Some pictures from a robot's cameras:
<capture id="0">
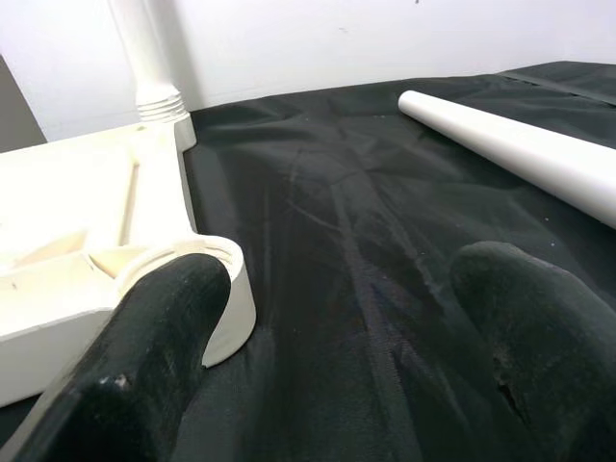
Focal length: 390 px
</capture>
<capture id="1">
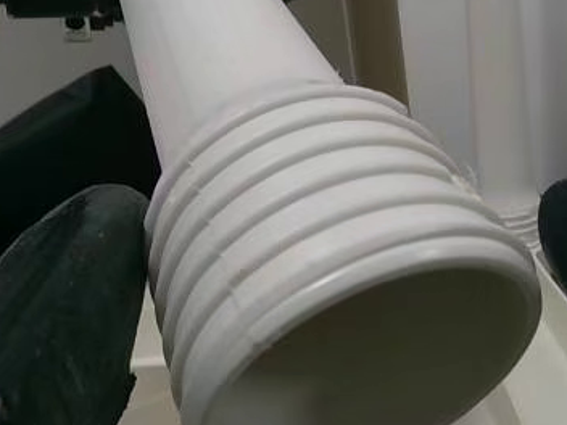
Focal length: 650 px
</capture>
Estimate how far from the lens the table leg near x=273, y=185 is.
I'd say 0.072 meters.

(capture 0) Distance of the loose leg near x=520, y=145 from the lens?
0.236 meters or so.

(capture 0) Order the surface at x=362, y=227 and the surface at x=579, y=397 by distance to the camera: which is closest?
The surface at x=579, y=397 is nearer.

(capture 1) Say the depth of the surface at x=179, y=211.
Depth: 0.081 meters.

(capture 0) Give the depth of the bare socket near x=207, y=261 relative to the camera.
It's about 0.096 meters away.

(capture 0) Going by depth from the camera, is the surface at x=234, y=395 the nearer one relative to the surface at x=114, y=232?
Yes

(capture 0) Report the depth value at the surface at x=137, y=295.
I'd estimate 0.074 meters.

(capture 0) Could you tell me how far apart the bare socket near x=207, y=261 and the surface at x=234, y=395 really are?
Somewhere around 0.060 meters.

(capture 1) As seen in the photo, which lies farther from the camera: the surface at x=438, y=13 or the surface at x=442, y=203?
The surface at x=438, y=13 is the farther one.

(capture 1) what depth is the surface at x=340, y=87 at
0.084 meters, roughly.

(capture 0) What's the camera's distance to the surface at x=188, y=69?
Roughly 0.483 meters from the viewpoint.

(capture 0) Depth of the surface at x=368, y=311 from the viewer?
It's about 0.156 meters away.

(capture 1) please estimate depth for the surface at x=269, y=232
Estimated at 0.069 meters.

